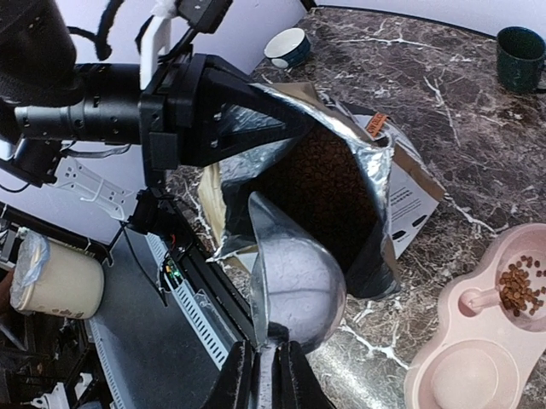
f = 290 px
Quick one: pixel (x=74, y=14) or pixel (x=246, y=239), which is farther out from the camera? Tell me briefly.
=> pixel (x=74, y=14)
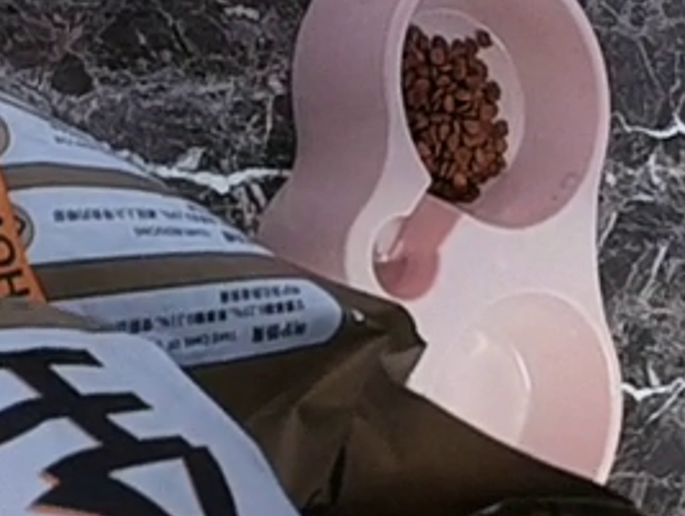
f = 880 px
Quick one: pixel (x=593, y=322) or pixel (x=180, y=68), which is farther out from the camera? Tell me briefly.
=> pixel (x=593, y=322)
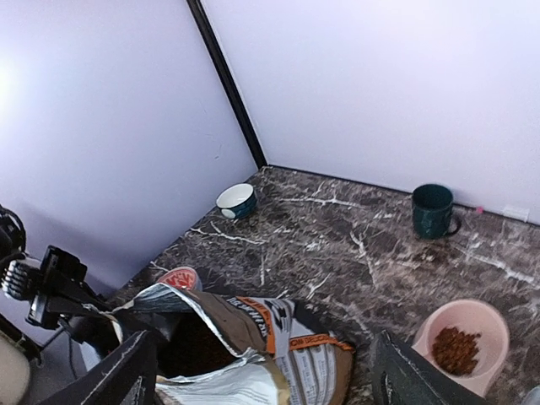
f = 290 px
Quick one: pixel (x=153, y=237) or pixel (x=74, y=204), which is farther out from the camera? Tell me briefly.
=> pixel (x=153, y=237)
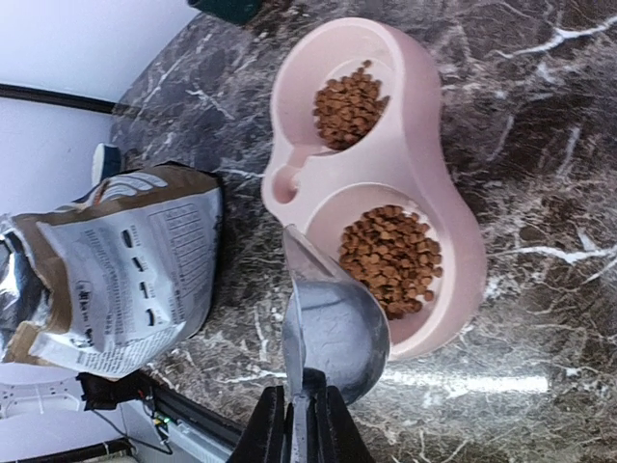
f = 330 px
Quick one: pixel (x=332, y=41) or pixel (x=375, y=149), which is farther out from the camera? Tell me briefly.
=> pixel (x=332, y=41)
